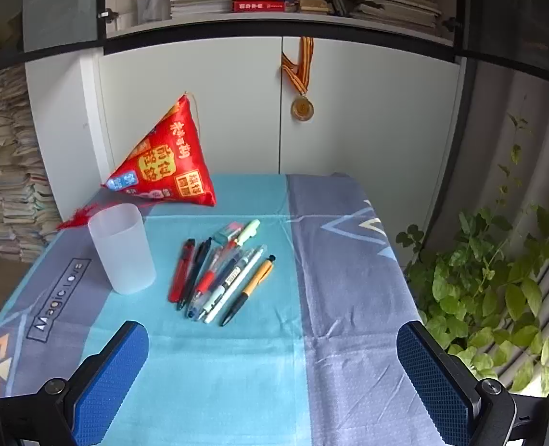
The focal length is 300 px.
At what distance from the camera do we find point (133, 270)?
336 millimetres

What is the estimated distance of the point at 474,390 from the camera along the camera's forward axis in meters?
0.059

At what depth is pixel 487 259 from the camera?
0.473 meters

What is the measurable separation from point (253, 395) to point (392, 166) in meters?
0.783

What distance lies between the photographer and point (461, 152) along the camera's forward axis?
0.801m

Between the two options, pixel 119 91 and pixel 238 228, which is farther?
pixel 119 91

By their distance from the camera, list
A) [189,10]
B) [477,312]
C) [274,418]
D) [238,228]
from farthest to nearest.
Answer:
1. [189,10]
2. [477,312]
3. [238,228]
4. [274,418]

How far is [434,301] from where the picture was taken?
56.7cm

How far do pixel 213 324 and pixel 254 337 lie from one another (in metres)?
0.050

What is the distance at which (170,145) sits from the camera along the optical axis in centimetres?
47.2

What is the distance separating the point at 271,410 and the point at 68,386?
0.219 m

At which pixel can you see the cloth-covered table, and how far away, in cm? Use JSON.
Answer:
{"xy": [348, 293], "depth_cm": 36.1}

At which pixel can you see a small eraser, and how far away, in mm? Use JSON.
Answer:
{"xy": [228, 235], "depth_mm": 440}

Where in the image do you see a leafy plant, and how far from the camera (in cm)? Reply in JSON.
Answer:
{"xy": [492, 273], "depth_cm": 47.3}

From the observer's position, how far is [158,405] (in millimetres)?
226

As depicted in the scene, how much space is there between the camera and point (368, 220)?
496 millimetres

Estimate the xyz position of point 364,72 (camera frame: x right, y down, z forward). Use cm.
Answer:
(23.9, -40.1, 69.0)

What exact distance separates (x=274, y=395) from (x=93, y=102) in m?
0.850

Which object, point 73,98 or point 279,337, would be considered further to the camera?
point 73,98

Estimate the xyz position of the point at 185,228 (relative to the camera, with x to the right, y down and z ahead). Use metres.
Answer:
(-0.144, 0.009, 0.468)
